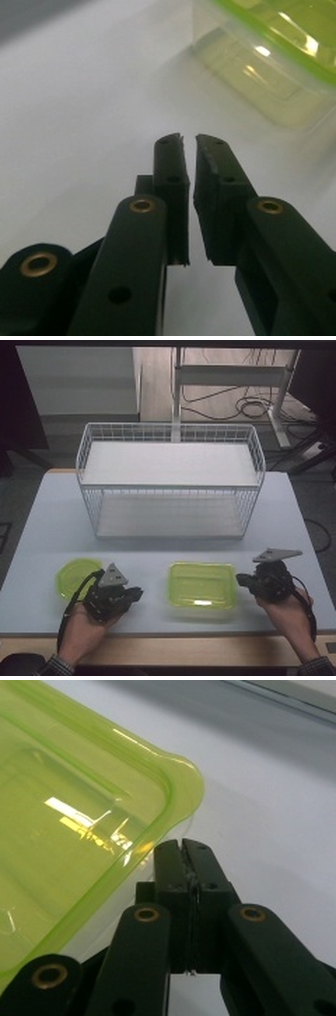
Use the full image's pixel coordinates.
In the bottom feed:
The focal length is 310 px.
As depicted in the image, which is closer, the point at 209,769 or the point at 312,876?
the point at 312,876

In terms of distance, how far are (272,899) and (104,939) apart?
0.080m

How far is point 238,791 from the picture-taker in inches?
6.77

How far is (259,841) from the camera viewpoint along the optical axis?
15.9cm

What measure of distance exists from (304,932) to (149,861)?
0.080 metres

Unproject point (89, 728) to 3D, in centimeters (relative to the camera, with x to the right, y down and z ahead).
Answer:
(-5.3, -8.0, 20.1)

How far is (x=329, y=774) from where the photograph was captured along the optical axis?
171 millimetres

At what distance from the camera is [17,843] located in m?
0.168

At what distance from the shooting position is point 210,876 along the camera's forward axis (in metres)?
0.085

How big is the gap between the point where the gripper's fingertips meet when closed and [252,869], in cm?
5.6

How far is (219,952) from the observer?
0.257 feet

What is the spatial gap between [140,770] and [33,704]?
0.103 metres

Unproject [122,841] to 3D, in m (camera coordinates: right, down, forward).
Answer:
(-0.025, -0.003, 0.165)

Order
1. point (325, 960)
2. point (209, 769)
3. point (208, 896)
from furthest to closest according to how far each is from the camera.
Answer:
point (209, 769), point (325, 960), point (208, 896)

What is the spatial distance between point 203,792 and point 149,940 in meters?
0.125

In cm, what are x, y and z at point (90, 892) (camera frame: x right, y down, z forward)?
(-3.9, 2.2, 15.2)

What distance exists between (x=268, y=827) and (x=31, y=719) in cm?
17.4

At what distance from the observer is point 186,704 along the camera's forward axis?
7.97 inches

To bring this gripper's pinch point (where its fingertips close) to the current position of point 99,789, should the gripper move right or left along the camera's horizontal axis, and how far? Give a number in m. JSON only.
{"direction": "left", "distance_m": 0.044}

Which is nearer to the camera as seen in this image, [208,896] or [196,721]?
[208,896]

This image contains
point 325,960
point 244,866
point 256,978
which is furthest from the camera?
point 244,866

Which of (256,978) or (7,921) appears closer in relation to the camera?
(256,978)

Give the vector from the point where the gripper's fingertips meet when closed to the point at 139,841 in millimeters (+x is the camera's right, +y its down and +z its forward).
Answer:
(-19, -10, 52)

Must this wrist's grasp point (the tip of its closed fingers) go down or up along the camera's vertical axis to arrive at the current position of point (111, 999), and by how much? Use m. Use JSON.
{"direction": "down", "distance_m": 0.017}

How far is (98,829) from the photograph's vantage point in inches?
6.66

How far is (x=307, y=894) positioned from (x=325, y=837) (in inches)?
1.28

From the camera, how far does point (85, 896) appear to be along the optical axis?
5.93 inches
